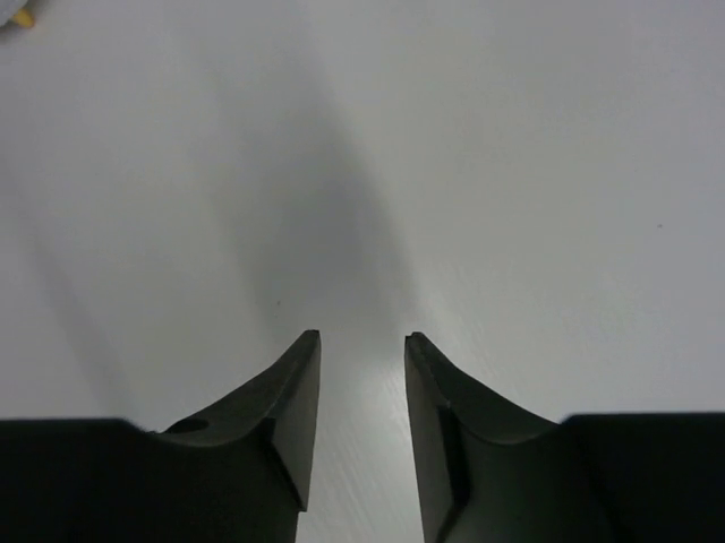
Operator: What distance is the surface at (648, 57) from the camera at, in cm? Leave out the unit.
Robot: 27.2
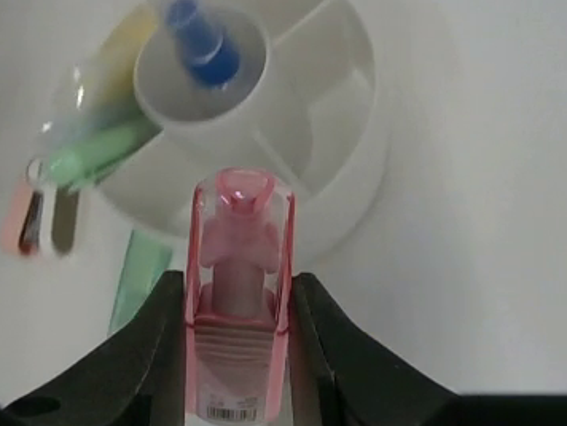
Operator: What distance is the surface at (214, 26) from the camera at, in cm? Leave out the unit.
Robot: 24.0
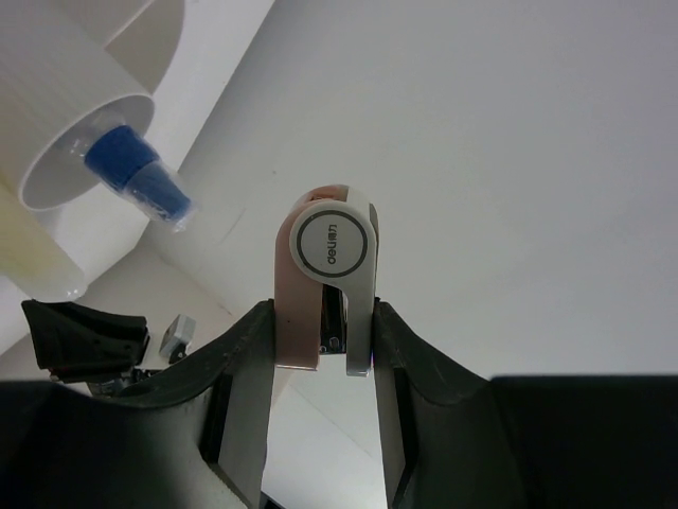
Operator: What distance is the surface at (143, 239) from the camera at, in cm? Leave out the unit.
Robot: 108.0
